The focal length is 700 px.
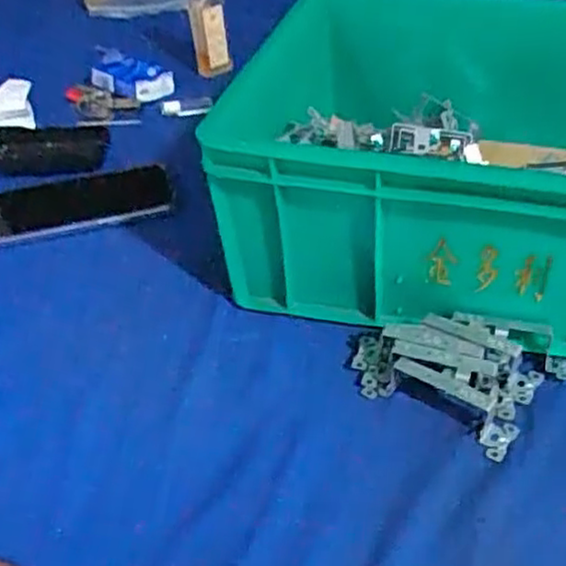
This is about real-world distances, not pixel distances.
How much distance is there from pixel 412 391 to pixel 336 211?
131mm

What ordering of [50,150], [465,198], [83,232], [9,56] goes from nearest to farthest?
[465,198]
[83,232]
[50,150]
[9,56]

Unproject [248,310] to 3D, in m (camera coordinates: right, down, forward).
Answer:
(-0.025, 0.022, 0.543)

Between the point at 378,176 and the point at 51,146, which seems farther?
the point at 51,146

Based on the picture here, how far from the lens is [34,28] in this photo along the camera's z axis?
45.55 inches

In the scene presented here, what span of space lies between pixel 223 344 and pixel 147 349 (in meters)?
0.061

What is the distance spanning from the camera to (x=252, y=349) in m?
0.525

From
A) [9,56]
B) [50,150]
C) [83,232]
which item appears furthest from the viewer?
[9,56]

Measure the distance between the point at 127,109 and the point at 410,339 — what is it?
0.442m

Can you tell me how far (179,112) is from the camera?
0.763 m

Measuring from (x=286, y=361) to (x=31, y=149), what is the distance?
1.214ft

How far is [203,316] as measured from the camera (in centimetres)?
55.4

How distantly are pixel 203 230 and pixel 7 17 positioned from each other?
2.613ft

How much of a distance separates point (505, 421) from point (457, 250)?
0.117 meters

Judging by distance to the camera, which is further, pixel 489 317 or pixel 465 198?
pixel 489 317

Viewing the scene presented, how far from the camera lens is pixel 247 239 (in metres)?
0.505

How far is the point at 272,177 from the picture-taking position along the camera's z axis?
455 millimetres

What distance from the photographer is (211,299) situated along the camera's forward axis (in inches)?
22.08

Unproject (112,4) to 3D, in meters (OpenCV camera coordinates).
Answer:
(-0.209, -0.348, 0.959)

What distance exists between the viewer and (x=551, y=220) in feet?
1.357

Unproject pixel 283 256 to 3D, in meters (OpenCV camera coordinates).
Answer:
(0.001, -0.018, 0.511)

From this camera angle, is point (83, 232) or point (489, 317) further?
point (83, 232)

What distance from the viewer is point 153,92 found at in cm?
76.8
